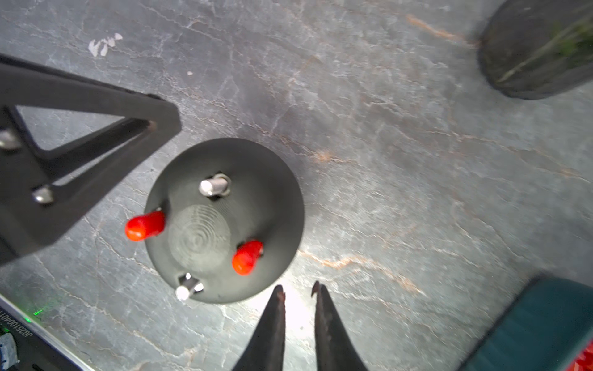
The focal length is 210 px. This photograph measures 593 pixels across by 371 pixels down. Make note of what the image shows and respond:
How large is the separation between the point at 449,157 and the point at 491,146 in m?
0.05

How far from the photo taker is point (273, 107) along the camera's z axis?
0.23 metres

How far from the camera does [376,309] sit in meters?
0.24

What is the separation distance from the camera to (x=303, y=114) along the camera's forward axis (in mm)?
228

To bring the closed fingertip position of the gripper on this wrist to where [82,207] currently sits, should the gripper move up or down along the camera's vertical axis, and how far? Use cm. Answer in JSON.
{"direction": "up", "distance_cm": 4.0}

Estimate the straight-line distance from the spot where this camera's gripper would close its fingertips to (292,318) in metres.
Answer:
0.17

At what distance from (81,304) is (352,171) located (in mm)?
339

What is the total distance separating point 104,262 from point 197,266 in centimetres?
20.2

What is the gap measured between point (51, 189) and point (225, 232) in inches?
2.77

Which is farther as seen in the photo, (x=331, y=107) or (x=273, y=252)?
(x=331, y=107)

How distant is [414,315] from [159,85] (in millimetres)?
371

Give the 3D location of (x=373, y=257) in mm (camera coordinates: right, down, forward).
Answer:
(85, 81, 233)

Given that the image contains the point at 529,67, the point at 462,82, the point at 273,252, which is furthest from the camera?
the point at 462,82

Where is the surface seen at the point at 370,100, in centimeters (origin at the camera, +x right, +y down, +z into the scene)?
(7.9, -8.2, 22.7)

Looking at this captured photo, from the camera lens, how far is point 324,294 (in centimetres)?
9.0

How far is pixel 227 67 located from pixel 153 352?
0.31 meters

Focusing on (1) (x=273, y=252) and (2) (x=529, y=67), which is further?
(2) (x=529, y=67)

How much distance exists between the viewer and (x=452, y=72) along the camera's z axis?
8.89 inches

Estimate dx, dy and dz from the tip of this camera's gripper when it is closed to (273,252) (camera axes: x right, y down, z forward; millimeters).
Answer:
(-16, -8, 37)

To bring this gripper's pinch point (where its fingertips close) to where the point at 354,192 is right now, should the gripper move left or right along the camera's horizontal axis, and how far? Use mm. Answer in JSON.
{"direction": "right", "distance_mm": 62}

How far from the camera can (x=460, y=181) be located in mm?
230

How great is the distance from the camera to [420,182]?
230 mm

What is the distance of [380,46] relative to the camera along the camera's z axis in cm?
22.5

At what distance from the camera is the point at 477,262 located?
0.23m

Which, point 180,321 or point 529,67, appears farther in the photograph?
point 180,321

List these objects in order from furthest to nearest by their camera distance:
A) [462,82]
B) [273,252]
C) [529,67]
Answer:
[462,82] > [529,67] > [273,252]

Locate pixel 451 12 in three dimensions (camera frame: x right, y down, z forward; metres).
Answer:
(0.166, -0.169, 0.224)
